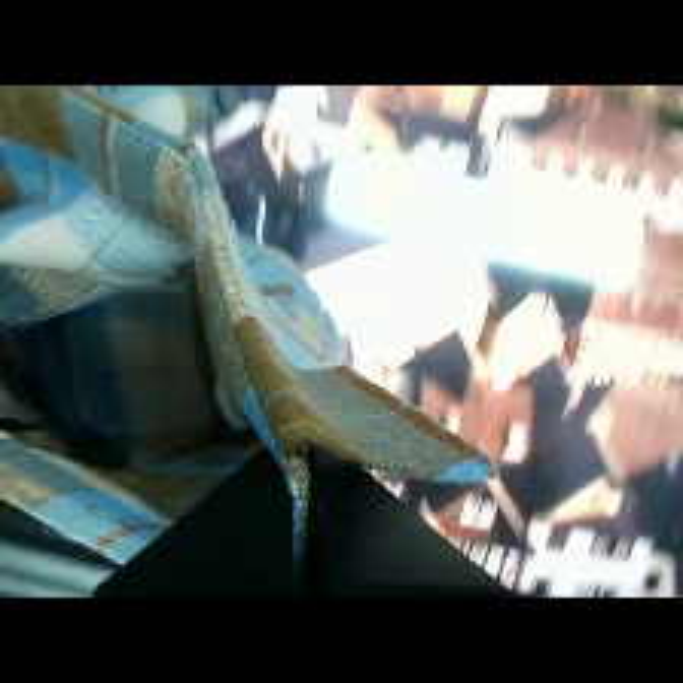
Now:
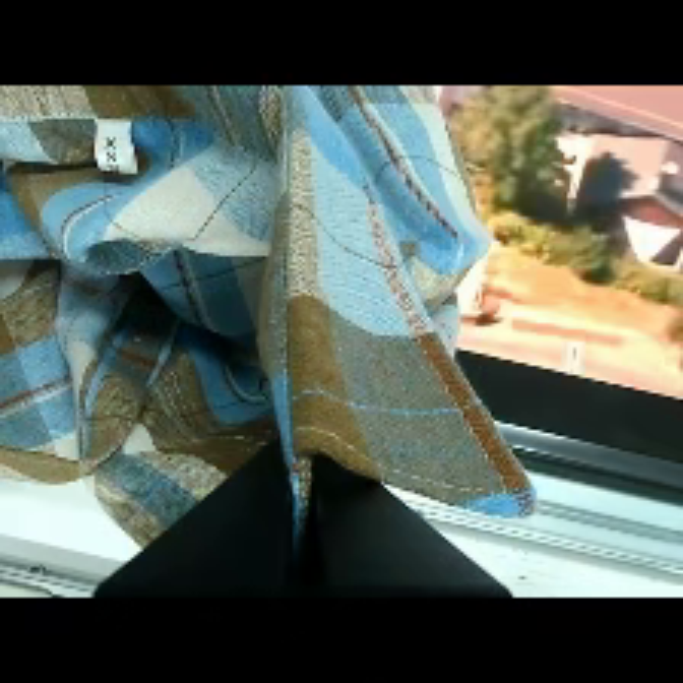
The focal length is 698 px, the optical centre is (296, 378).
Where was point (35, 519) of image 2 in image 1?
out of view
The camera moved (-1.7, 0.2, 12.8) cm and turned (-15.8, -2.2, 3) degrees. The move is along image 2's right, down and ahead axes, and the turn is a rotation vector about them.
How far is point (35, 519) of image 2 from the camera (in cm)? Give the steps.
Match in image 1: out of view, so can't triangulate
Depth ≈ 41.7 cm
